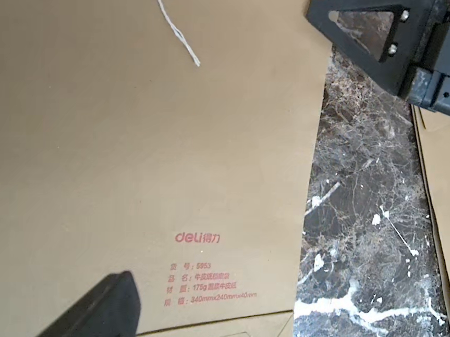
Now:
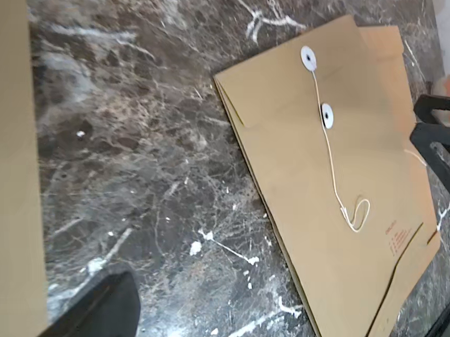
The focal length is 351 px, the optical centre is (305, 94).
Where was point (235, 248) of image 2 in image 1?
[403, 234]
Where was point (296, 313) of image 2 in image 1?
[440, 321]
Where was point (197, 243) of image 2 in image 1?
[378, 216]
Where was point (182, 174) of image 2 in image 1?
[375, 154]
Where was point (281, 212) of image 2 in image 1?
[442, 218]
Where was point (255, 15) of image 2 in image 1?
hidden
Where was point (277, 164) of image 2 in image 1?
[444, 173]
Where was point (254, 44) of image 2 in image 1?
hidden
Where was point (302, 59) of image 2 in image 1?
out of view
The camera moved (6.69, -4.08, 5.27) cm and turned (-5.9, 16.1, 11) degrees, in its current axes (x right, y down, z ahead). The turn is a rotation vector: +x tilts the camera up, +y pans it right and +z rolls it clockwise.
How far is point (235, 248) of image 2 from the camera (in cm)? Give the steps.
Same point in image 1: (403, 234)
Lens distortion: small, but non-square pixels can throw off triangulation
Estimated depth ≈ 27.2 cm
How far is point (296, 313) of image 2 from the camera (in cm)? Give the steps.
Same point in image 1: (440, 321)
Lens distortion: small, but non-square pixels can throw off triangulation
Estimated depth ≈ 30.9 cm
